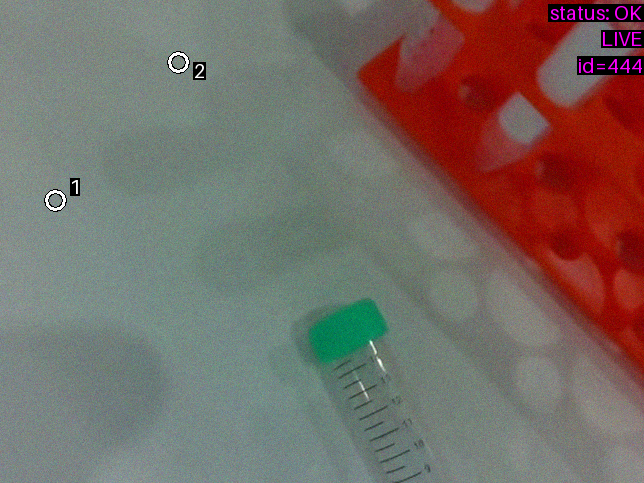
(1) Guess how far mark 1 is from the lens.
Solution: About 8.7 in.
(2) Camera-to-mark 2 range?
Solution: About 9.8 in.
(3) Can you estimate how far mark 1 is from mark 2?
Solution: About 2.4 in.
